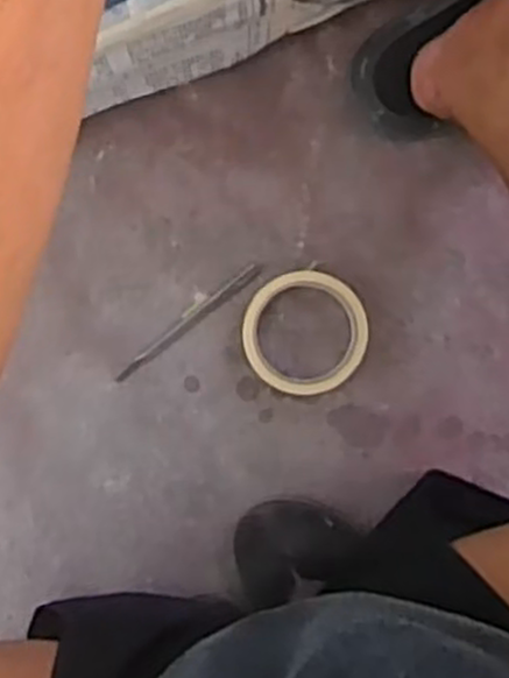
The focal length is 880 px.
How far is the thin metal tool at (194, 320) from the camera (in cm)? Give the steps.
Opposite edges: (115, 378), (261, 263)
Actual size parallel to the image plane ≈ 15.0 cm
Size in the image = √((261 − 115)² + (378 − 263)²) = 186 px
Distance from the camera = focal length × actual size / size in the image = 880 × 15.0 / 186 = 71.0 cm
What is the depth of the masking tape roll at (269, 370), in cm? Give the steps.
Opposite edges: (241, 333), (369, 333)
Actual size parallel to the image plane ≈ 10.2 cm
Size in the image = 369 − 241 = 128 px
Distance from the camera = focal length × actual size / size in the image = 880 × 10.2 / 128 = 70.1 cm
